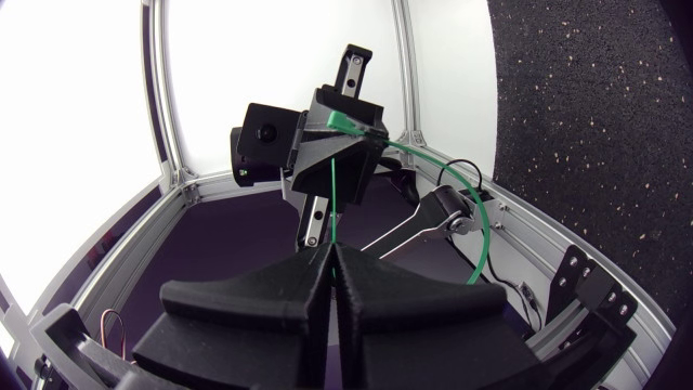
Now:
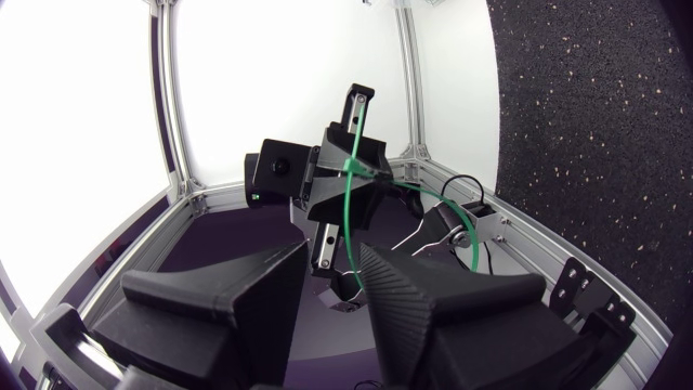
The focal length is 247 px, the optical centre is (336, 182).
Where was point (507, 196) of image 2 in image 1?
[505, 182]
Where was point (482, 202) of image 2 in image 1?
[480, 188]
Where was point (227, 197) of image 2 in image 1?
[221, 186]
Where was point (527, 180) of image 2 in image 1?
[526, 166]
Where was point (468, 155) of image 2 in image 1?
[464, 141]
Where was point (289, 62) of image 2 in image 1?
[282, 47]
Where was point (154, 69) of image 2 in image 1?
[145, 58]
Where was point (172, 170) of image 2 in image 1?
[164, 160]
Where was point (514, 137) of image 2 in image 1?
[513, 121]
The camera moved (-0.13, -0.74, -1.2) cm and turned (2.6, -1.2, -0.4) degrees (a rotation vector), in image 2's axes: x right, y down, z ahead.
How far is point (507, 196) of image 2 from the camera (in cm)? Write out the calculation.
In image 1: (505, 182)
Lens distortion: too large to triangulate
Depth: about 38.7 cm
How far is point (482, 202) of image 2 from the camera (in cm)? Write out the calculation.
In image 1: (480, 188)
Lens distortion: too large to triangulate
Depth: about 40.8 cm
